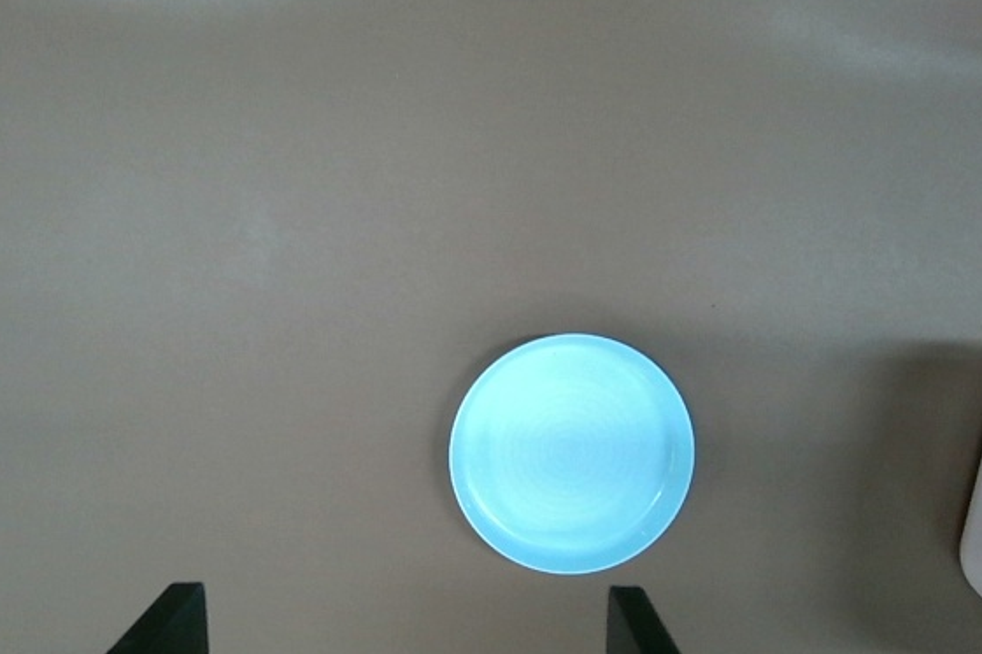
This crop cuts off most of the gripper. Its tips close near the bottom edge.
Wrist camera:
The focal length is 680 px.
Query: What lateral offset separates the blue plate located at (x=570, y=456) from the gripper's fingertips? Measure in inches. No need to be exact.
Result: 4 to the right
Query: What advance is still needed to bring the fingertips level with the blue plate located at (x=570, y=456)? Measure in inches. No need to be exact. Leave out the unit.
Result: 14
